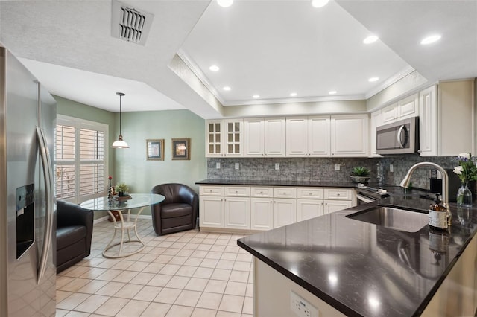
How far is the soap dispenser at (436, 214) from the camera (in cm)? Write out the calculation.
Edges: (437, 194), (437, 229)
True size ≈ 21.2 cm
Apparent size = 229 − 194 = 35 px
Focal length ≈ 210 px
Distance = focal length × true size ÷ apparent size = 210 × 21.2 ÷ 35 = 127.2 cm
